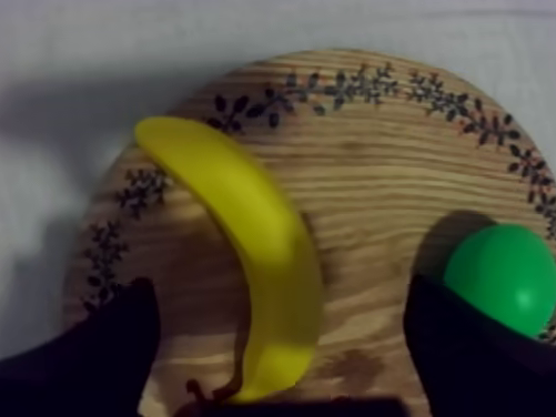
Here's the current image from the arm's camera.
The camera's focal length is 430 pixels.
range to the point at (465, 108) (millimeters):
229
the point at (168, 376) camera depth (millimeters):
215
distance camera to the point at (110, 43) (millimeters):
207
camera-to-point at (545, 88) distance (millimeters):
250
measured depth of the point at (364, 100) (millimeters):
220
